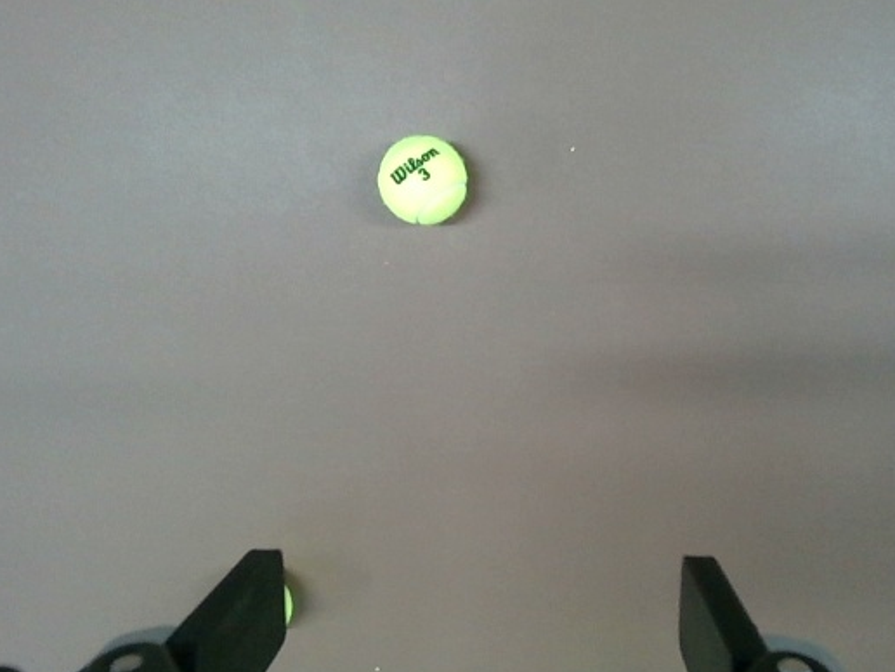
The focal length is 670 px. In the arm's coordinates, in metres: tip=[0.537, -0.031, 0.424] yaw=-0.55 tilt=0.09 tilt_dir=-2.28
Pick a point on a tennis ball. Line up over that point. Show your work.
Tennis ball: at (422, 176)
Spot straight below the gripper: (521, 321)
Gap right in the image ≈ -0.068 m
Gap up in the image ≈ 0.121 m
Image right, in the arm's axes = (cos(yaw), sin(yaw)) = (cos(-0.55), sin(-0.55)) = (0.853, -0.523)
Image up, in the arm's axes = (-sin(yaw), cos(yaw)) = (0.523, 0.853)
Move = gap right · image right + gap up · image up = -0.068 · (0.853, -0.523) + 0.121 · (0.523, 0.853) = (0.005, 0.139) m
Target = tip + move = (0.537, -0.031) + (0.005, 0.139) = (0.542, 0.108) m
Distance to move = √(0.005² + 0.139²) = 0.139 m
Lined up before moving (within 0.02 m)? 0.139 ≥ 0.02, so no
